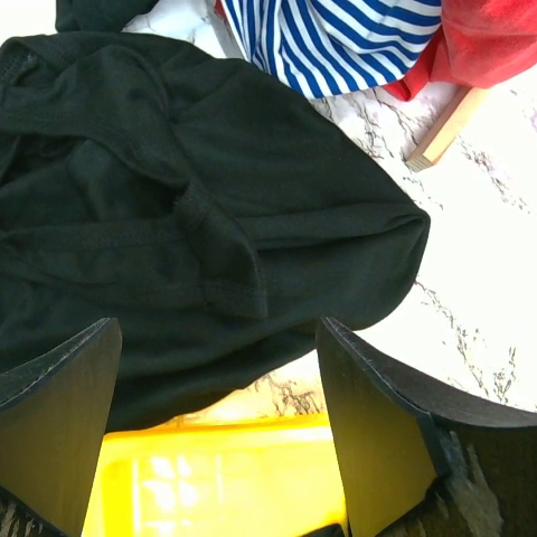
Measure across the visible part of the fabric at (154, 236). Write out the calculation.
Actual span ≈ 23.5 cm
Edges: (132, 34), (174, 413)
Span in pixels = √((174 - 132)² + (413 - 34)²) = 381 px
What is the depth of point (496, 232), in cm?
31.3
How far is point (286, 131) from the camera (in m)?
0.269
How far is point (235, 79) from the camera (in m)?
0.262
